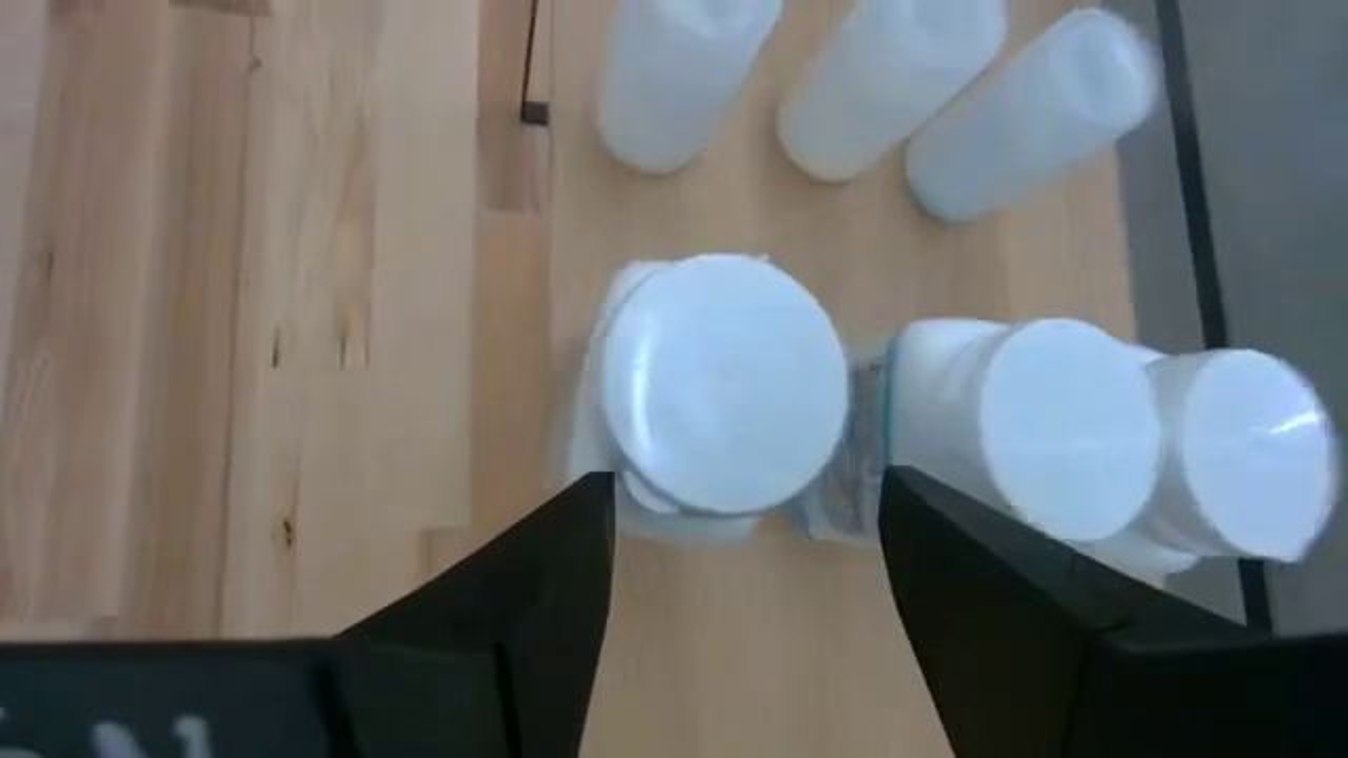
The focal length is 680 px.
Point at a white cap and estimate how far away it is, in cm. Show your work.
Location: (1247, 491)
Endpoints: (1241, 554), (1244, 350)
Size in pixels = sqrt((1244 - 1241)^2 + (554 - 350)^2) = 204 px
True size: about 3.9 cm
Distance from the camera = focal length * true size / size in pixels = 680 * 3.9 / 204 = 13.0 cm
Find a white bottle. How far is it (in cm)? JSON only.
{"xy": [910, 49], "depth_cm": 15.5}
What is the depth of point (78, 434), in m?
0.27
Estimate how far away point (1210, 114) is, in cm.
141.8
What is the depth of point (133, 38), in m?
0.29
